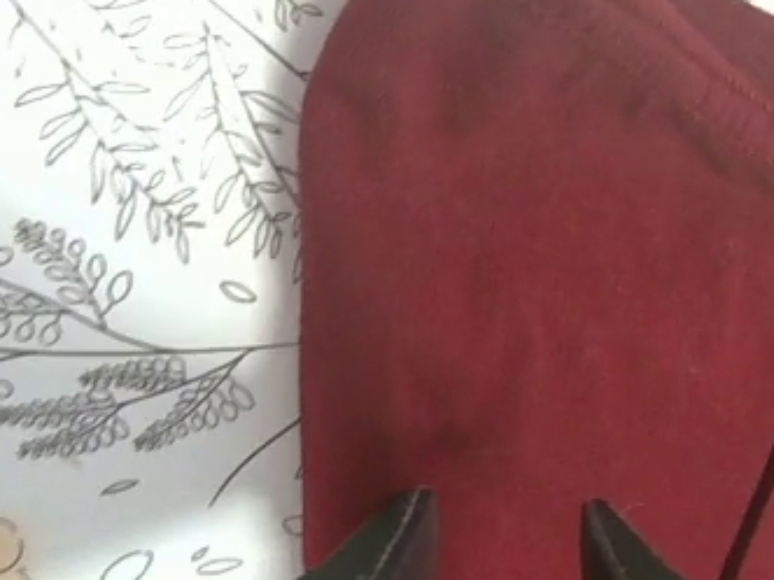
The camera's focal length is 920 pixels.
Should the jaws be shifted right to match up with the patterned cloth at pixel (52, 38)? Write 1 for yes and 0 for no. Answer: 0
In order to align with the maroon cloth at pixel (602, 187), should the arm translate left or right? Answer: Right.
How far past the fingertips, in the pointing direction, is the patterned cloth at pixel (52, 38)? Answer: Roughly 3.1cm.
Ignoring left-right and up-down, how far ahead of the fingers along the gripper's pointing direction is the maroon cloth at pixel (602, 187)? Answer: Roughly 5.5cm.
